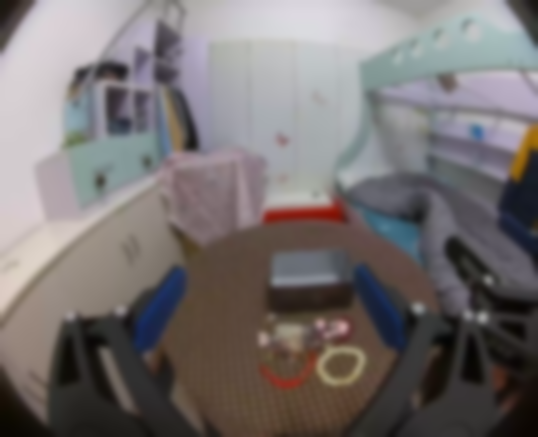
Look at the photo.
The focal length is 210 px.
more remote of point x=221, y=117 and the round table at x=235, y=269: point x=221, y=117
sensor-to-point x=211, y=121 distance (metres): 1.65
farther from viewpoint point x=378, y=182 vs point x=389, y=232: point x=378, y=182
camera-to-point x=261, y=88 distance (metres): 1.56
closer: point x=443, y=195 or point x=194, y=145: point x=443, y=195
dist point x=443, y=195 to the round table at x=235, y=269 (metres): 1.50
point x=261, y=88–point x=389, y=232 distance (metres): 1.47
